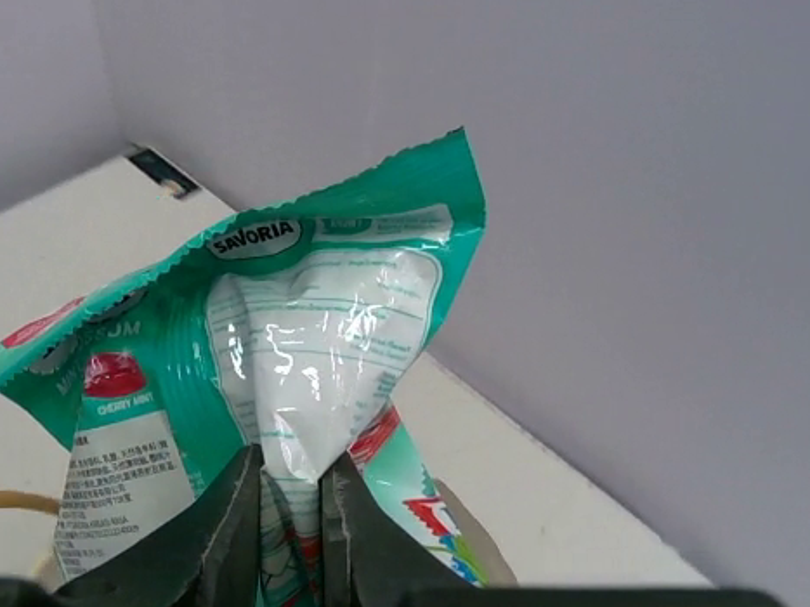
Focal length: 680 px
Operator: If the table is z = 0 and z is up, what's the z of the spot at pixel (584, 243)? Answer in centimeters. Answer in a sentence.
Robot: Measured up from the table, the spot at pixel (584, 243) is at 20.6 centimeters.
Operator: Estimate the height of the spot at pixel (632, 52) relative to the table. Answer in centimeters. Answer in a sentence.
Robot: Relative to the table, the height of the spot at pixel (632, 52) is 33.4 centimeters.
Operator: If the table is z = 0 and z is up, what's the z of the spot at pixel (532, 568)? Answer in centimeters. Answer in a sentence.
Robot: Measured up from the table, the spot at pixel (532, 568) is at 0.0 centimeters.
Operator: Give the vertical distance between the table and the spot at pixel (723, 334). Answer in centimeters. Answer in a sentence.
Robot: The spot at pixel (723, 334) is 20.3 centimeters above the table.
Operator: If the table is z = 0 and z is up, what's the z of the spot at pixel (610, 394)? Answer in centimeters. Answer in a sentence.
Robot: Relative to the table, the height of the spot at pixel (610, 394) is 9.6 centimeters.
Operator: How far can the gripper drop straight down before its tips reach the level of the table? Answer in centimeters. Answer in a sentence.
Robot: To bring its tips level with the table, the hand must descend 38.8 centimeters.
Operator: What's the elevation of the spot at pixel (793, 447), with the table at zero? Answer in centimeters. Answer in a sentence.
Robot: Measured up from the table, the spot at pixel (793, 447) is at 15.7 centimeters.
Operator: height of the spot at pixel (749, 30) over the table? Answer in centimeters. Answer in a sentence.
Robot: Measured up from the table, the spot at pixel (749, 30) is at 36.6 centimeters.
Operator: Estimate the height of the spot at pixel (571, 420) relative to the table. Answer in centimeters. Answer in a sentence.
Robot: The spot at pixel (571, 420) is 4.3 centimeters above the table.
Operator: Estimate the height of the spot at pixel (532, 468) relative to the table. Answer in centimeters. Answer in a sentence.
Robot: Measured up from the table, the spot at pixel (532, 468) is at 0.0 centimeters.
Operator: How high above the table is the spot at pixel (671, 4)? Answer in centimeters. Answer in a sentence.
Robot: The spot at pixel (671, 4) is 36.3 centimeters above the table.
